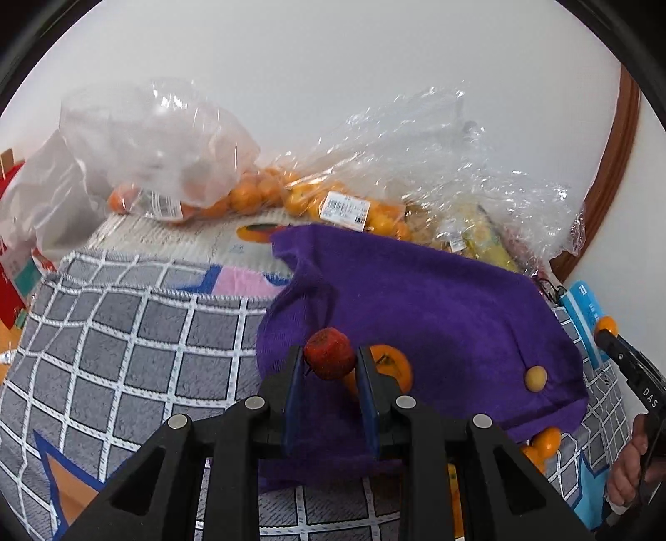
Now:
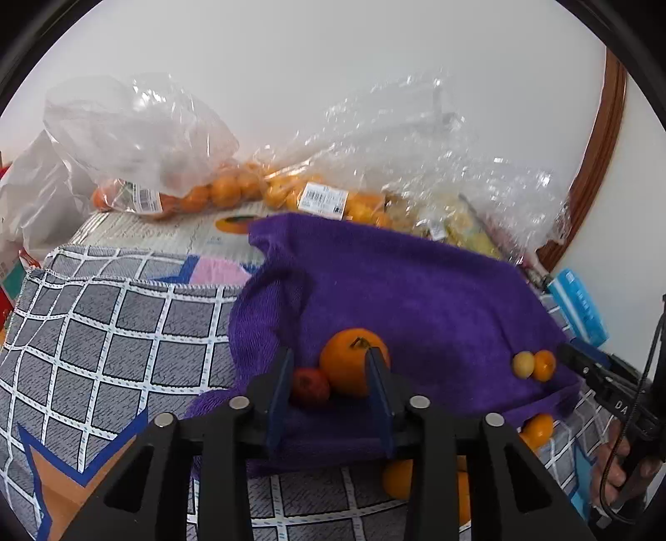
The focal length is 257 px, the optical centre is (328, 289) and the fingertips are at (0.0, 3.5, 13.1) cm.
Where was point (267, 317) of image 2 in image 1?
[294, 332]
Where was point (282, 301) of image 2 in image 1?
[308, 316]
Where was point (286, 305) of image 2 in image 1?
[312, 320]
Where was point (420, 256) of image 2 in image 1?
[439, 269]
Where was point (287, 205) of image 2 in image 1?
[309, 214]
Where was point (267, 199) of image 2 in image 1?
[288, 206]
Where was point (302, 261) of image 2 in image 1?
[327, 275]
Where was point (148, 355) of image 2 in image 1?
[172, 366]
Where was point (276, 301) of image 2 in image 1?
[302, 317]
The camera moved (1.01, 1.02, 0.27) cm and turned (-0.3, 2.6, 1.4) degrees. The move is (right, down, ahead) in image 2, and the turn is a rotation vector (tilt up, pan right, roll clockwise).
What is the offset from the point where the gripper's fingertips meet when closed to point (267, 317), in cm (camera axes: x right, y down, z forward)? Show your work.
In image 1: (294, 332)
Lens distortion: too large to triangulate
Depth by eye ≈ 14.6 cm
Right of the camera = (x − centre x) × depth ÷ focal length = (267 − 328) × 14.6 ÷ 257 = -3.5 cm
Down from the camera = (y − centre y) × depth ÷ focal length = (317 − 289) × 14.6 ÷ 257 = 1.6 cm
Offset = (right, down, depth) − fingertips = (-3.5, 1.6, 14.6) − (0.0, 3.5, 13.1) = (-3.5, -1.9, 1.5) cm
Between the fingers? no
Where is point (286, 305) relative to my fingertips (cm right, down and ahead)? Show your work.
In image 1: (312, 320)
Lens distortion: small
Without the rotation = (312, 320) rotated by (0.3, -2.6, -1.4) degrees = (301, 319)
Disparity in x = 301 − 286 = 15 px
Pixels from centre = 301 − 328 = -27 px
Depth = (focal length × move right − pixels from centre × move ahead) ÷ disparity = (257 × 1.01 − (-27) × 0.27) ÷ 15 = (259.57 − (-7.29)) ÷ 15 = 266.86 ÷ 15 = 17.8 cm
Right of the camera = (x − centre x) × depth ÷ focal length = (286 − 328) × 17.8 ÷ 257 = -2.9 cm
Down from the camera = (y − centre y) × depth ÷ focal length = (305 − 289) × 17.8 ÷ 257 = 1.1 cm
Offset = (right, down, depth) − fingertips = (-2.9, 1.1, 17.8) − (0.0, 3.5, 13.1) = (-2.9, -2.4, 4.7) cm
Between the fingers? no
